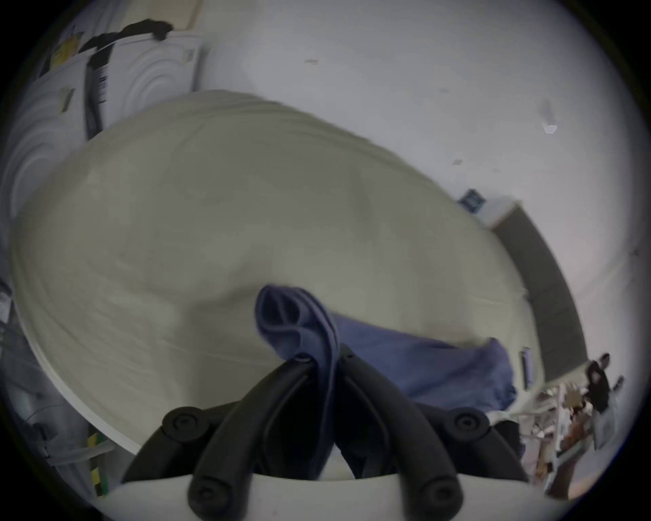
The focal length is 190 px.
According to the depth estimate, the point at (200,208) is 269 mm from the camera.
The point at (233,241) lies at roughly 267 mm from the camera.
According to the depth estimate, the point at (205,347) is 177 mm from the camera.
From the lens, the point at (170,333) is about 164 mm away.
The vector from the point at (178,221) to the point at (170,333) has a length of 171 mm.
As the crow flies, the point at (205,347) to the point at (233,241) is 157 mm.
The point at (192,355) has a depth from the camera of 165 mm.
